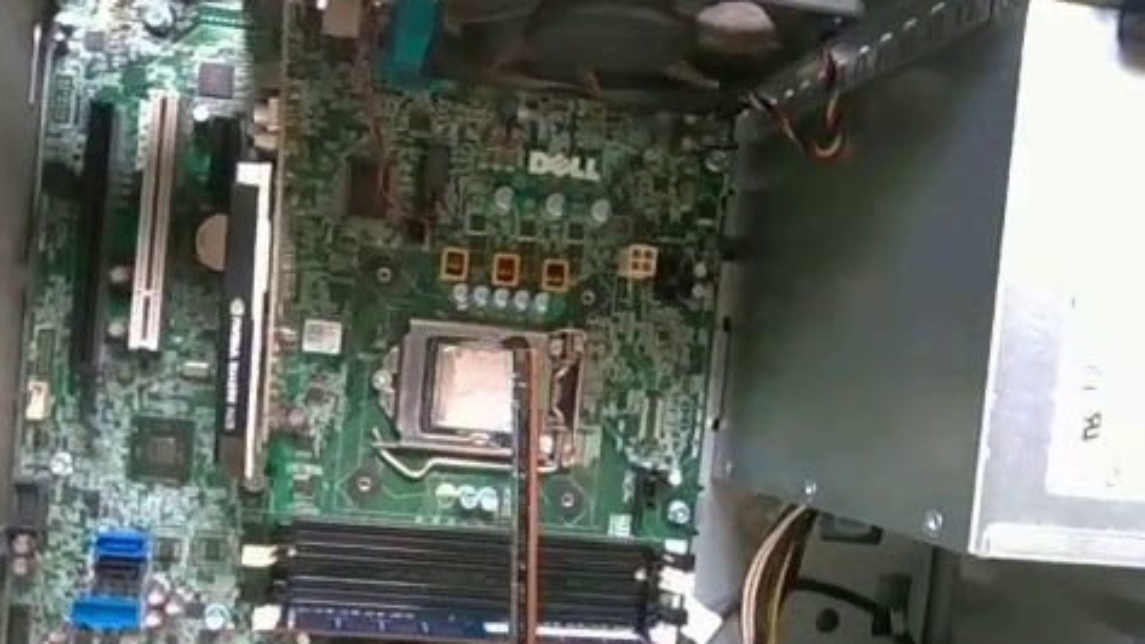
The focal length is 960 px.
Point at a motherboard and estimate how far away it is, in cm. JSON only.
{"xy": [311, 371], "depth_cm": 34.2}
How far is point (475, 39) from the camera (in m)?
0.259
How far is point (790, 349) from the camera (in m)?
0.320
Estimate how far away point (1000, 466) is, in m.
0.222
